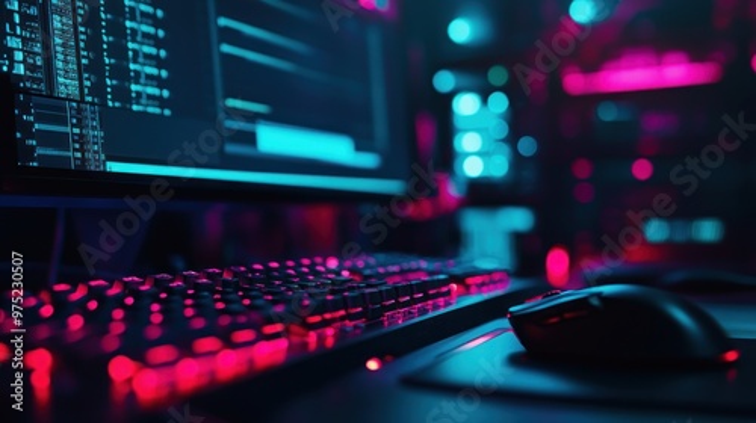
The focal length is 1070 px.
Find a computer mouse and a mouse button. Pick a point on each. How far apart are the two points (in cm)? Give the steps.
Computer mouse: at (620, 327), depth ~ 55.0 cm
Mouse button: at (558, 305), depth ~ 56.6 cm
Gap in the image plane ~ 3.1 cm
Depth gap = 56.6 - 55.0 = 1.6 cm
Total distance = sqrt(gap in the image plane**2 + depth gap**2) = sqrt(3.1**2 + 1.6**2) = 3.5 cm
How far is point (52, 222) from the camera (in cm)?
69.0
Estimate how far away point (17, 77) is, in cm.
61.1
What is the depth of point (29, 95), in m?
0.618
